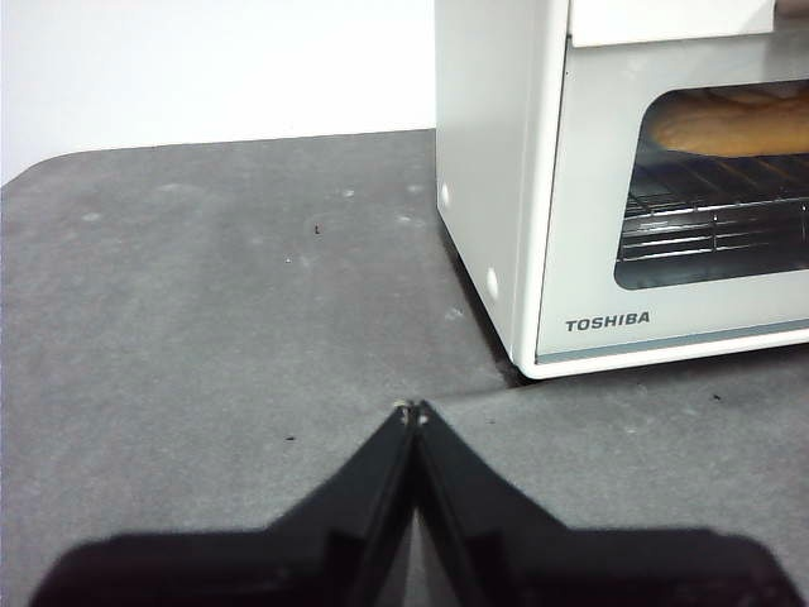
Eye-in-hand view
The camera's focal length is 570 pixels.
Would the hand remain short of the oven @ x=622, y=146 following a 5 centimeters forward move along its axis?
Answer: yes
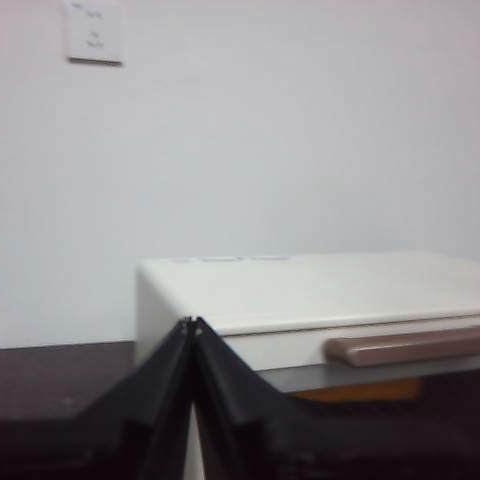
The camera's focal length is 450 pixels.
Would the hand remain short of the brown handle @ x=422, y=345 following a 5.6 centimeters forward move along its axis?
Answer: yes
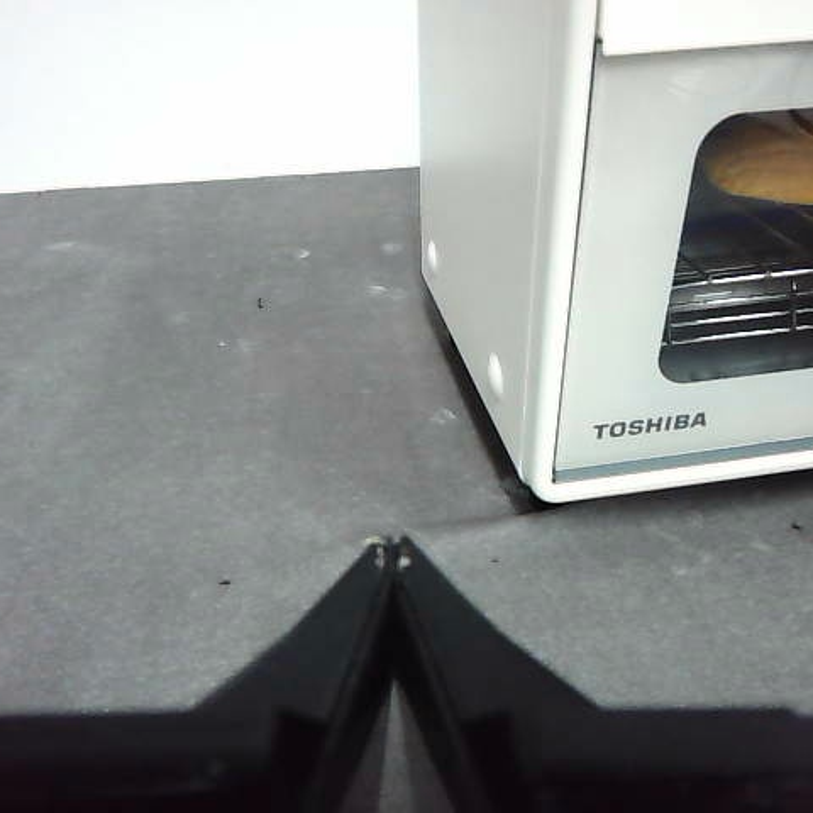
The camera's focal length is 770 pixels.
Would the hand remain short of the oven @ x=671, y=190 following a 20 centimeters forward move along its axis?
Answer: no
